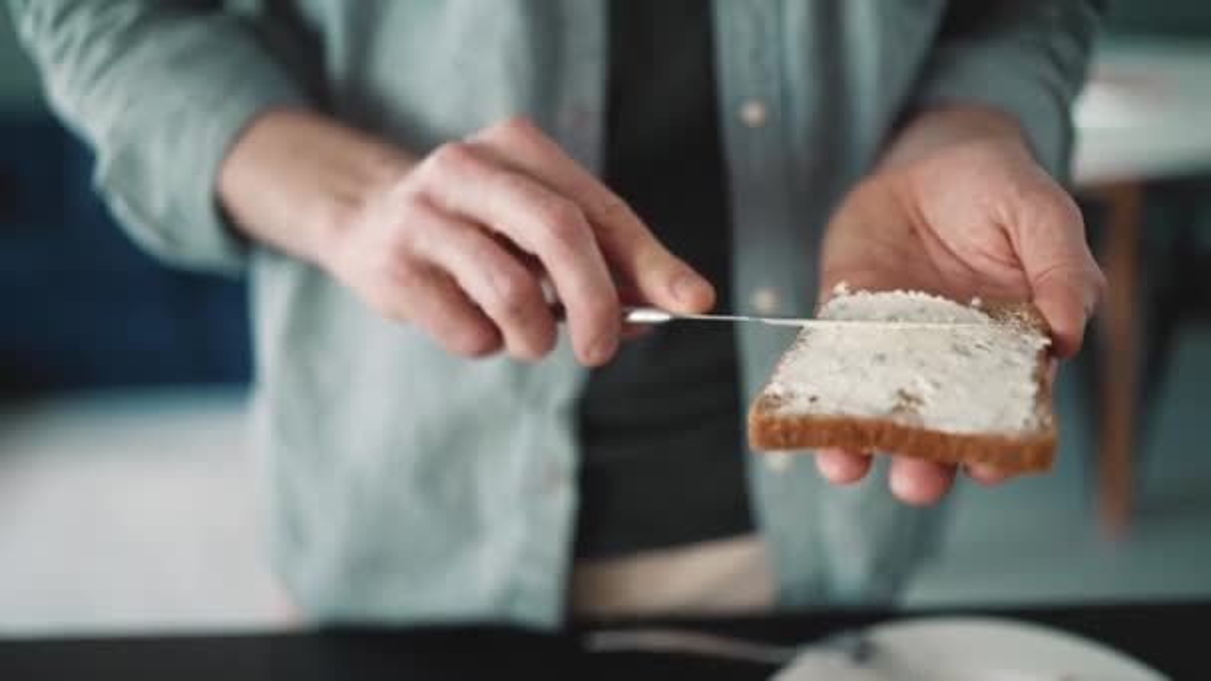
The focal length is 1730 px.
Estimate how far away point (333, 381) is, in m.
0.790
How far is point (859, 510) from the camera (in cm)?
80.8
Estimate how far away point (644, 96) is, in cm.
74.2
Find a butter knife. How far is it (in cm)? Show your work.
Pixel: (801, 323)
Edge pixels: (622, 315), (980, 323)
Span in pixels = √((980 − 622)² + (323 − 315)²) = 358 px
Actual span ≈ 12.7 cm
Depth = focal length × actual span / span in pixels = 1730 × 12.7 / 358 = 61.4 cm
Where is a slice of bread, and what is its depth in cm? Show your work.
Pixel: (913, 381)
Edge pixels: (765, 385), (1048, 381)
Span in pixels = √((1048 − 765)² + (385 − 381)²) = 283 px
Actual span ≈ 9.7 cm
Depth = focal length × actual span / span in pixels = 1730 × 9.7 / 283 = 59.3 cm
